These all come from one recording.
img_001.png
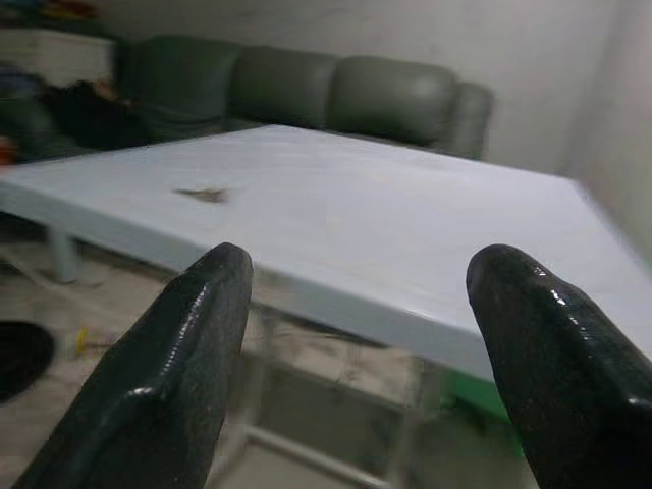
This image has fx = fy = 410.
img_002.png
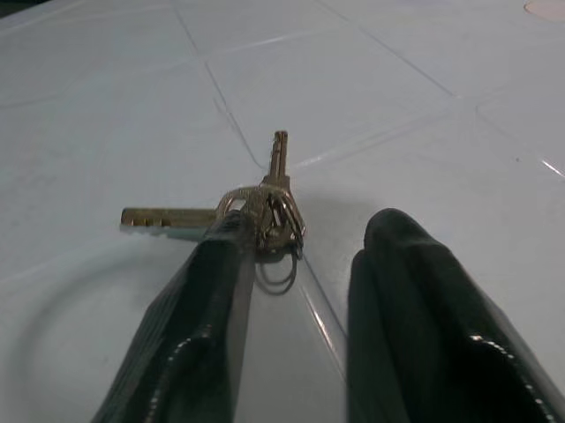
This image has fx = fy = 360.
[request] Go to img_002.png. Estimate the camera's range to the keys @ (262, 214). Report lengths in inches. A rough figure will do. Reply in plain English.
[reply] Maybe 5 inches.
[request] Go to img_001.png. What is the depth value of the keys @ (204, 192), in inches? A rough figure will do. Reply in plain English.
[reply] It's about 20 inches away.
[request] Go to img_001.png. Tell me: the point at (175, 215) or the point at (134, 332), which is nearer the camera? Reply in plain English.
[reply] The point at (134, 332) is closer.
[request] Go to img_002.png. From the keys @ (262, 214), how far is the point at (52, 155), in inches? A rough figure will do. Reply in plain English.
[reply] That's roughly 4 inches.
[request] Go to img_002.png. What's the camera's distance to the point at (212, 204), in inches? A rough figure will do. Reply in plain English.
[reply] I'd say 5 inches.
